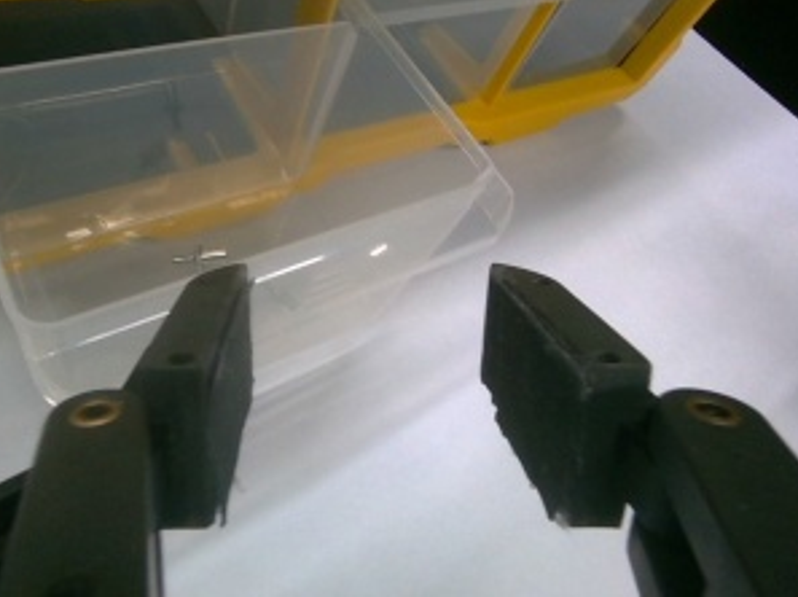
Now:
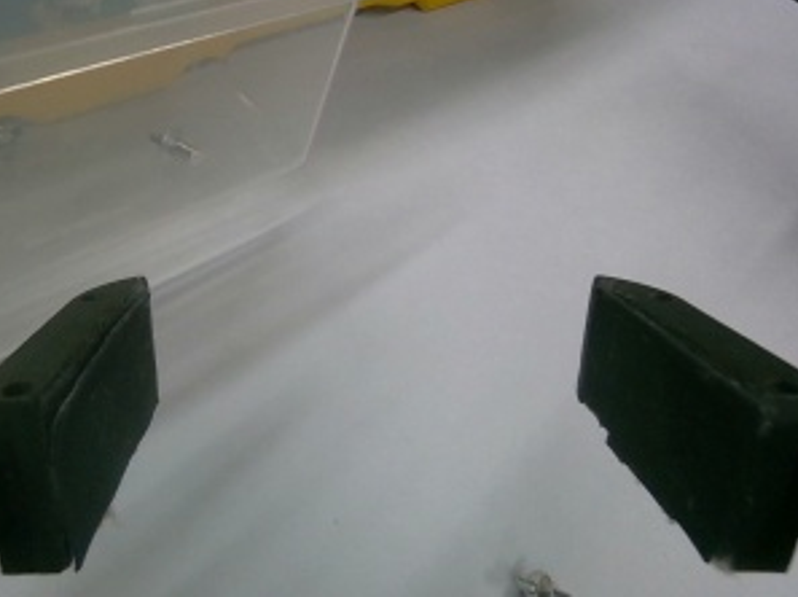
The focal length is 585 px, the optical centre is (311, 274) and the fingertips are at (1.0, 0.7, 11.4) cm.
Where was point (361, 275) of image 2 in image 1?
[413, 406]
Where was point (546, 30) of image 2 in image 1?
[598, 169]
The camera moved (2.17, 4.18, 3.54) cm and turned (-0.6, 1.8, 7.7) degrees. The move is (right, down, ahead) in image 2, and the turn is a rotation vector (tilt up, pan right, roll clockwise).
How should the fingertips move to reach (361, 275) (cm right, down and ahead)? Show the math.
Same point in image 1: (413, 406)
Lens distortion: small
With the camera's turn undone = (413, 406) rotated by (0.6, -1.8, -7.7) degrees = (410, 385)
Shift in y = 385 − 275 = 110 px
Pixels from centre = 385 − 274 = 111 px
Depth = (focal length × move down − pixels from centre × move ahead) / shift = (585 × 4.18 − 111 × 3.54) / 110 = (2445.3 − 392.94) / 110 = 2052.36 / 110 = 18.7 cm
Right of the camera = (x − centre x) × depth / focal length = (361 − 311) × 18.7 / 585 = 1.6 cm
Down from the camera = (y − centre y) × depth / focal length = (275 − 274) × 18.7 / 585 = 0.0 cm
From the fingertips = (right, down, depth) − fingertips = (1.6, 0.0, 18.7) − (1.0, 0.7, 11.4) = (0.6, -0.7, 7.3) cm
If I closed now, would that point be between the fingertips? no
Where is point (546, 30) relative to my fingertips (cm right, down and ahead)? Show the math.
Same point in image 1: (598, 169)
Lens distortion: small
With the camera's turn undone = (598, 169) rotated by (0.6, -1.8, -7.7) degrees = (559, 128)
Shift in y = 128 − 30 = 98 px
Pixels from centre = 128 − 274 = -146 px
Depth = (focal length × move down − pixels from centre × move ahead) / shift = (585 × 4.18 − (-146) × 3.54) / 98 = (2445.3 − (-516.84)) / 98 = 2962.14 / 98 = 30.2 cm
Right of the camera = (x − centre x) × depth / focal length = (546 − 311) × 30.2 / 585 = 12.1 cm
Down from the camera = (y − centre y) × depth / focal length = (30 − 274) × 30.2 / 585 = -12.6 cm
From the fingertips = (right, down, depth) − fingertips = (12.1, -12.6, 30.2) − (1.0, 0.7, 11.4) = (11.1, -13.3, 18.8) cm
If I closed now, would that point be between the fingertips? no
